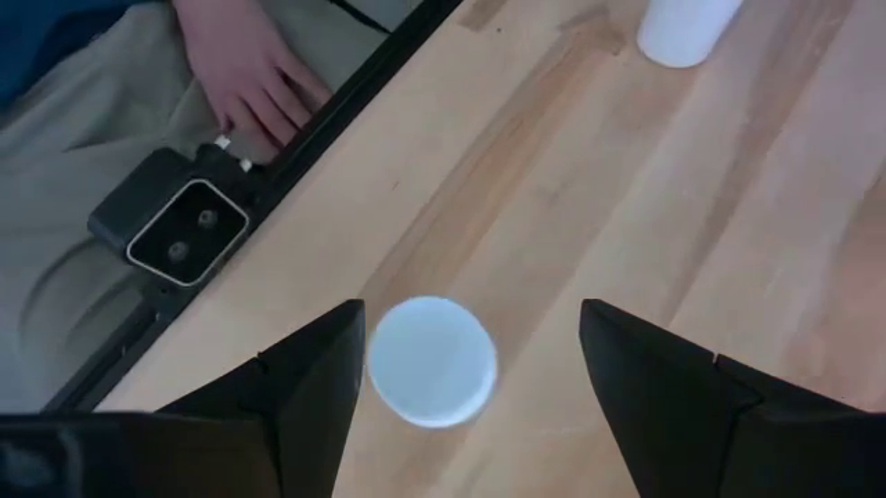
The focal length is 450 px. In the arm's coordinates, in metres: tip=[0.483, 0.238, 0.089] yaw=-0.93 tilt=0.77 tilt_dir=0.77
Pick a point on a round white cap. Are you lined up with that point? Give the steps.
Round white cap: pixel (431, 360)
Spot straight below the gripper: (488, 350)
Gap right in the picture ≈ -0.018 m
Gap up in the picture ≈ -0.002 m
Picture right, in the arm's axes = (cos(yaw), sin(yaw)) = (cos(-0.93), sin(-0.93)) = (0.598, -0.802)
Picture up, in the arm's axes = (-sin(yaw), cos(yaw)) = (0.802, 0.598)
Move = gap right · picture right + gap up · picture up = -0.018 · (0.598, -0.802) + (-0.002) · (0.802, 0.598) = (-0.012, 0.013) m
New position = tip + move = (0.483, 0.238) + (-0.012, 0.013) = (0.471, 0.251) m
Distance to move = √((-0.012)² + 0.013²) = 0.018 m
Lined up (within 0.02 m)? 0.018 < 0.02, so yes
